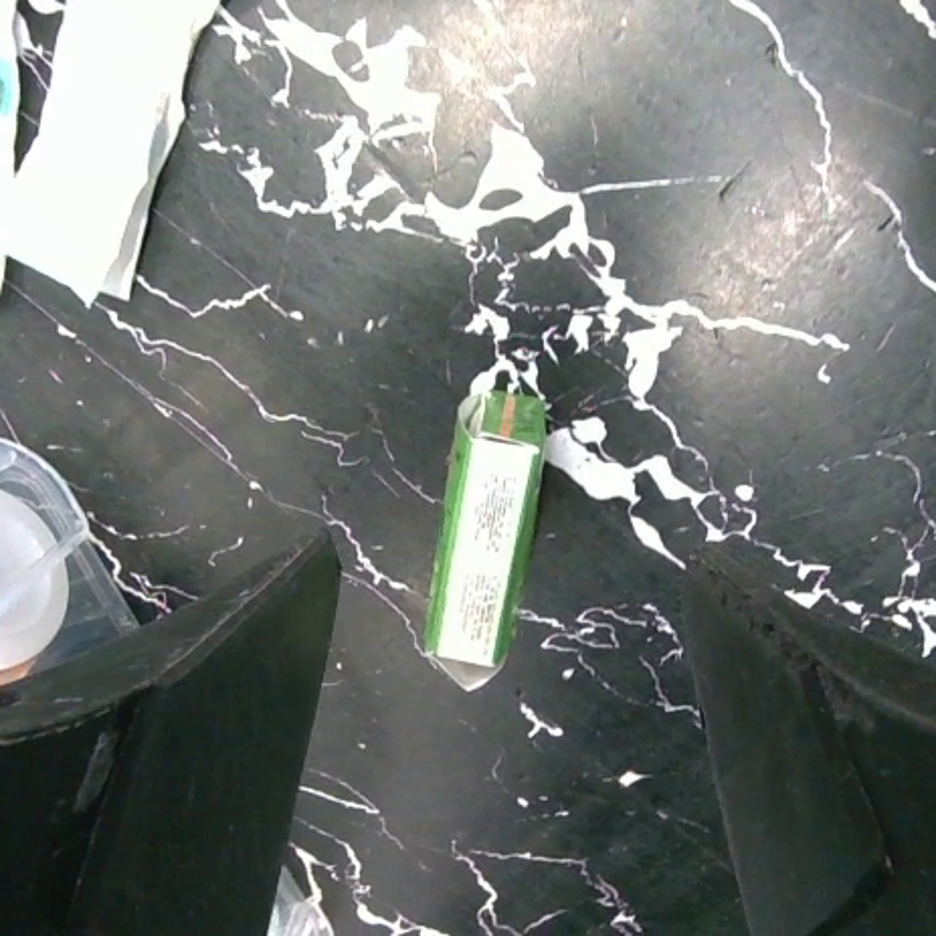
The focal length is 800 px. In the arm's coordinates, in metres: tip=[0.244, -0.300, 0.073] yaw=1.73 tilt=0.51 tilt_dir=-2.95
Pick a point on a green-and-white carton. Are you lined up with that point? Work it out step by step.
Green-and-white carton: at (496, 463)
Going straight down, the gripper lands at: (509, 510)
Gap right in the image ~ -0.003 m
Gap up in the image ~ 0.012 m
Image right, in the arm's axes = (cos(yaw), sin(yaw)) = (cos(1.73), sin(1.73)) = (-0.159, 0.987)
Image up, in the arm's axes = (-sin(yaw), cos(yaw)) = (-0.987, -0.159)
Move = gap right * image right + gap up * image up = -0.003 * (-0.159, 0.987) + 0.012 * (-0.987, -0.159) = (-0.011, -0.005) m
Goal = tip + move = (0.244, -0.300) + (-0.011, -0.005) = (0.233, -0.305) m
Distance to move = sqrt((-0.011)**2 + (-0.005)**2) = 0.012 m
Lined up (within 0.02 m)? 0.012 < 0.02, so yes
